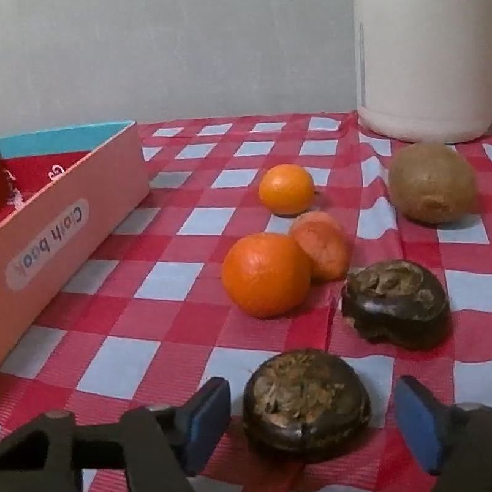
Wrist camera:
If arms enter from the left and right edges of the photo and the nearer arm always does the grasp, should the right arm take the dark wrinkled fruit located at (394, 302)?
yes
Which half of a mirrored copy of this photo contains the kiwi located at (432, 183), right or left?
left
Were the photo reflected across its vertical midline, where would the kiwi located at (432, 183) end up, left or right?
left
